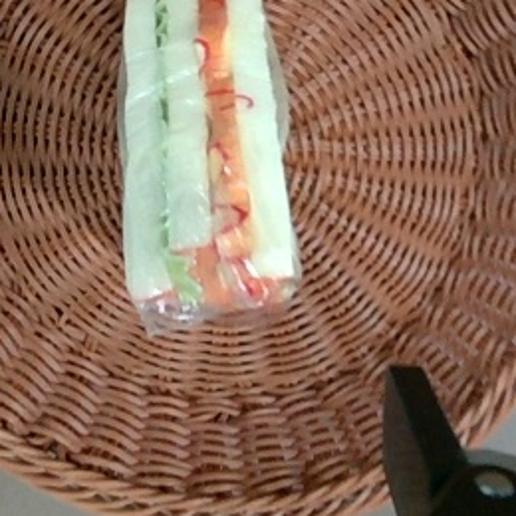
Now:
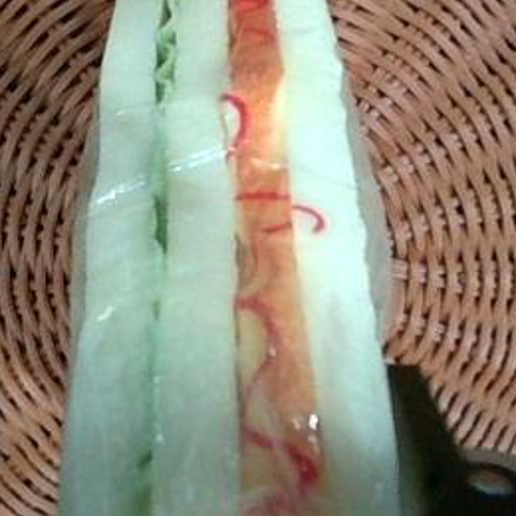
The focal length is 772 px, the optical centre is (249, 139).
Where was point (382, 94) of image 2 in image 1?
[304, 33]
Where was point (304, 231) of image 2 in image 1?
[242, 107]
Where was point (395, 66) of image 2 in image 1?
[312, 14]
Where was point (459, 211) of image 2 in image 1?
[361, 105]
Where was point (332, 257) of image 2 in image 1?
[258, 119]
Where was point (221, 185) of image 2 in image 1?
[196, 88]
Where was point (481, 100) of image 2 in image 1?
[371, 32]
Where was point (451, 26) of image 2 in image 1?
out of view
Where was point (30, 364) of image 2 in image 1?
[94, 228]
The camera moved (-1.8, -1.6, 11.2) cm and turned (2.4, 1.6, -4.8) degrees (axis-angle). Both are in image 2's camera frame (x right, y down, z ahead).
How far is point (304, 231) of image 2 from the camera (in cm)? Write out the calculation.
Match in image 1: (242, 107)
Lens distortion: small
Corrected for the turn = (242, 107) rotated by (-2.4, -1.6, 4.8) degrees = (222, 138)
Shift in y = 138 − 231 = -93 px
Pixels from centre = 138 − 139 = -1 px
Depth = (focal length × move down − pixels from centre × move ahead) ÷ shift = (772 × (-1.6) − (-1) × 11.2) ÷ (-93) = (-1235.2 − (-11.2)) ÷ (-93) = -1224 ÷ (-93) = 13.2 cm
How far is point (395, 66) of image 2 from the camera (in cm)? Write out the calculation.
Match in image 1: (312, 14)
Lens distortion: small
Corrected for the turn = (312, 14) rotated by (-2.4, -1.6, 4.8) degrees = (299, 52)
Shift in x = 299 − 395 = -96 px
Pixels from centre = 299 − 249 = 50 px
Depth = (focal length × move right − pixels from centre × move ahead) ÷ shift = (772 × (-1.8) − 50 × 11.2) ÷ (-96) = (-1389.6 − 560) ÷ (-96) = -1949.6 ÷ (-96) = 20.3 cm
